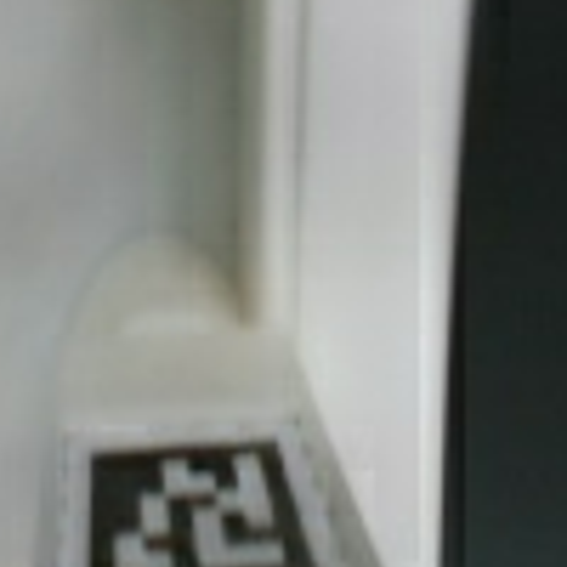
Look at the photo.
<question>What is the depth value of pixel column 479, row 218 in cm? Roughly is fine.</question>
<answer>In camera coordinates, pixel column 479, row 218 has a depth of 15 cm.</answer>
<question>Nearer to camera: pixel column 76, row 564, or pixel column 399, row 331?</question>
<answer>Between pixel column 76, row 564 and pixel column 399, row 331, the one that comes first in depth is pixel column 76, row 564.</answer>
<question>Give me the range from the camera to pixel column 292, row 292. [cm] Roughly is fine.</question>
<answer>Judging by eye, pixel column 292, row 292 is 12 cm from the camera.</answer>
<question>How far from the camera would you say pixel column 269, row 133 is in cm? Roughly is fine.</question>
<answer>The scene depth at pixel column 269, row 133 is 12 cm.</answer>
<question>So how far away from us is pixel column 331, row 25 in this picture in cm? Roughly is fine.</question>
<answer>The estimated depth of pixel column 331, row 25 from the camera is 12 cm.</answer>
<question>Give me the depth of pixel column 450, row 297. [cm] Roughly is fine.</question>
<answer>The camera sees pixel column 450, row 297 at a depth of 15 cm.</answer>
